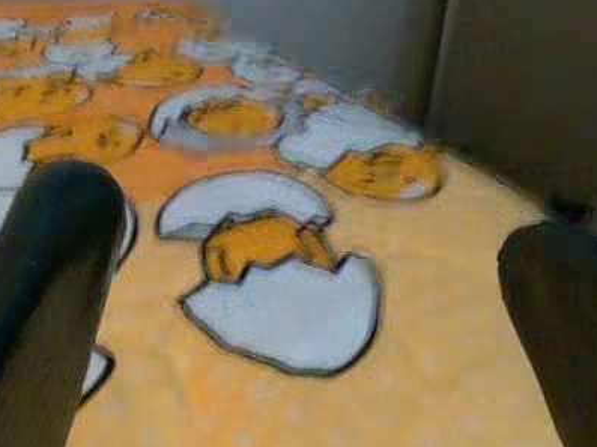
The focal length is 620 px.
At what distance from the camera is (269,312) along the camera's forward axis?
40.2 centimetres

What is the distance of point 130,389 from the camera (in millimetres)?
337

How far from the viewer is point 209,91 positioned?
79.9cm

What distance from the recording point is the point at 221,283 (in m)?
0.42

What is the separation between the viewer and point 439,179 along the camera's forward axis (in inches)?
22.96

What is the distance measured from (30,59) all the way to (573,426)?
0.97 meters

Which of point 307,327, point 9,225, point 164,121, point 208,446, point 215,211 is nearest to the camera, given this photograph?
point 9,225

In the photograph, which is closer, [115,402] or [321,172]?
[115,402]

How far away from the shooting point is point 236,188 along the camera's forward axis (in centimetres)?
55.2

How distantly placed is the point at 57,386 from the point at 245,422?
0.849ft

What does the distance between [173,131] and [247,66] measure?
0.894 feet

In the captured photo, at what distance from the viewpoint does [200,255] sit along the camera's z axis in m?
0.46

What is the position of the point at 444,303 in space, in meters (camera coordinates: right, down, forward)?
(0.096, 0.053, 0.421)

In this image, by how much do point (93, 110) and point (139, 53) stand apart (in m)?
0.26

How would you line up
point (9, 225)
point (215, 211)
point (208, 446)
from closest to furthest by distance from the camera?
point (9, 225)
point (208, 446)
point (215, 211)

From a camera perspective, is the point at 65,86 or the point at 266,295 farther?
the point at 65,86

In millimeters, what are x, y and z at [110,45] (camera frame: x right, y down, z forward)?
(-304, -287, 975)

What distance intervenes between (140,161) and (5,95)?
0.29m

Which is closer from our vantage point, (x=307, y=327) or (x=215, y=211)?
(x=307, y=327)

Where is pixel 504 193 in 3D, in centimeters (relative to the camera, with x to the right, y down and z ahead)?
(18.6, -2.7, 57.2)

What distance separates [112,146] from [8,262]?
588mm

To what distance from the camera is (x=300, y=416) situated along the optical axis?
1.087 ft

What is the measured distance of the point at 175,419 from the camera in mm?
322
